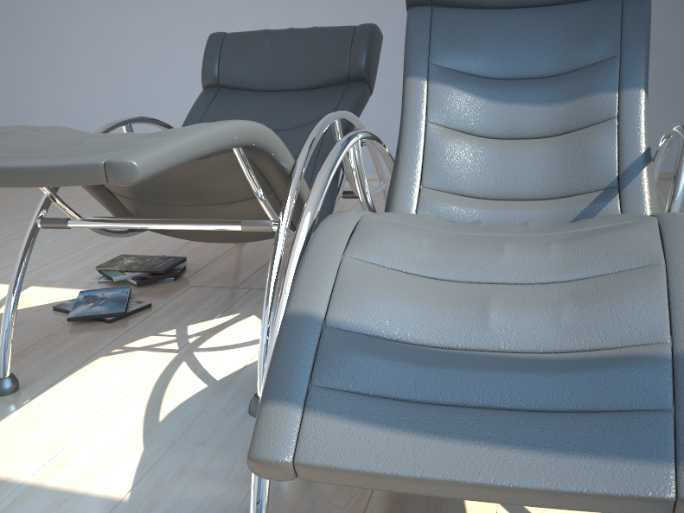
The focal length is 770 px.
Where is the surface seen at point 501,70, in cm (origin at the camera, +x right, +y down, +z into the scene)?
(47, -54, 224)

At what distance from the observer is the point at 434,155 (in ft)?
7.04

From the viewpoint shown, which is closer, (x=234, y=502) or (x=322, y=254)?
(x=322, y=254)

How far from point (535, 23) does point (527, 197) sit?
0.57 meters

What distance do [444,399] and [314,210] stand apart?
582 millimetres

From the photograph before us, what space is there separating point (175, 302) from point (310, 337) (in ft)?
5.55

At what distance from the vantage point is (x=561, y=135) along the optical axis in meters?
2.12

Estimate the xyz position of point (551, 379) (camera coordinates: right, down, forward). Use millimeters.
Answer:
(296, 174, 1082)

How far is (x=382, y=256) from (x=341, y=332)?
0.21 meters

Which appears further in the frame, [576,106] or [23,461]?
[576,106]

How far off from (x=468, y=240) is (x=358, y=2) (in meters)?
3.71

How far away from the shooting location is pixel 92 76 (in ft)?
17.7

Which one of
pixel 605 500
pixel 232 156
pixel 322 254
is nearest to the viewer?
pixel 605 500

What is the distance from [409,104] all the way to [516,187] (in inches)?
15.6

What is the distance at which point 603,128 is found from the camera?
81.2 inches

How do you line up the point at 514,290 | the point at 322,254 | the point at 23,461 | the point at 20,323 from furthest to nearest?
the point at 20,323, the point at 23,461, the point at 322,254, the point at 514,290

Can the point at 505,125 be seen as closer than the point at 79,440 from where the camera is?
No

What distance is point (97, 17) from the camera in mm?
5253

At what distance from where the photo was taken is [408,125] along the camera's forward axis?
219 cm

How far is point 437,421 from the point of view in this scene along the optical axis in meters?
1.06

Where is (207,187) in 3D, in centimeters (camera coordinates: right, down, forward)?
(-39, -20, 221)

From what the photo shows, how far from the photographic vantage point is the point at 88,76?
5.39 meters

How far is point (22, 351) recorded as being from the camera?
2.40 m
